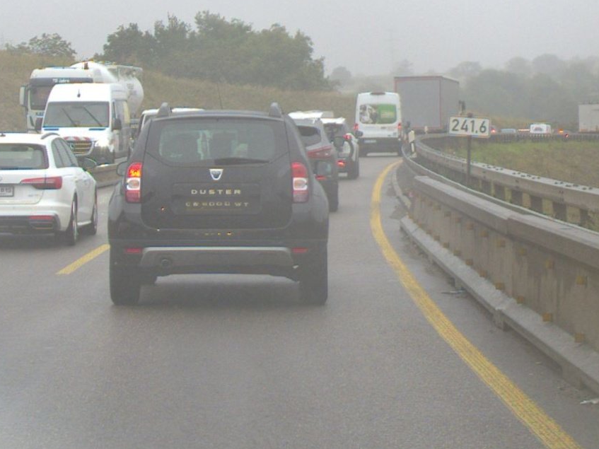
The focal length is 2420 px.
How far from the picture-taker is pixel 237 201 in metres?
18.9

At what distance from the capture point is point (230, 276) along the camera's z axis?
19.1 meters

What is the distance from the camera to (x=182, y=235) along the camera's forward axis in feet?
62.7

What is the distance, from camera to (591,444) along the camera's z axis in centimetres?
1130

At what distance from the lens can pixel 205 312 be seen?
62.6 ft

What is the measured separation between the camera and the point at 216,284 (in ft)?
62.6

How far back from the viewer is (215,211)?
18943 mm

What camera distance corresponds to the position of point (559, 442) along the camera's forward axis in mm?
11523

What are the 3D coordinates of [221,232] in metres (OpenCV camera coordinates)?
(-0.61, 0.06, 18.97)

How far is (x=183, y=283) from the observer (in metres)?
19.1
